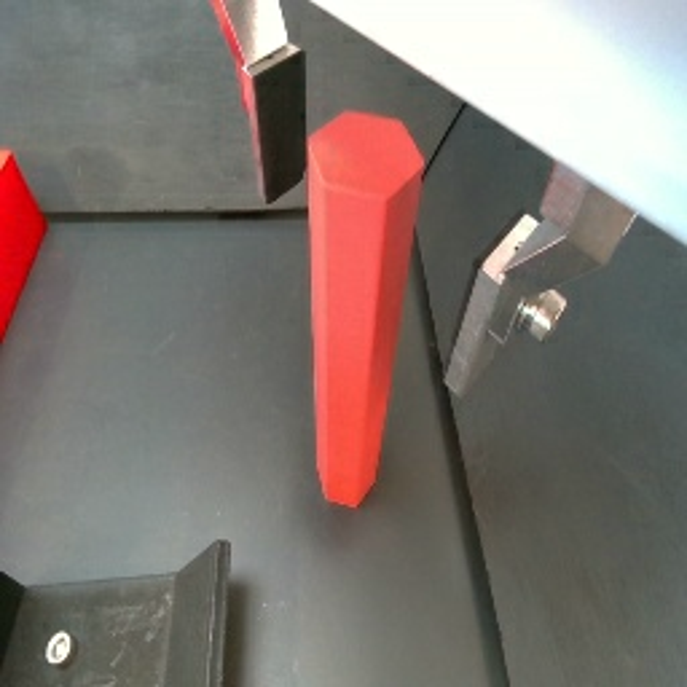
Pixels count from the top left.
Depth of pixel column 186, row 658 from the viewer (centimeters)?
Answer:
16.9 centimeters.
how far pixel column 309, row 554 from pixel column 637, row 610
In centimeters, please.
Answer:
13.8 centimeters.
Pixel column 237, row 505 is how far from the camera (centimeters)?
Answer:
22.3 centimeters.
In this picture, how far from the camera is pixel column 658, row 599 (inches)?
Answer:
6.0 inches.
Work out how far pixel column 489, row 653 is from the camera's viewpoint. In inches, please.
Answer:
7.6 inches.
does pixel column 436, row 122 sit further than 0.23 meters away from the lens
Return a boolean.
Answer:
True
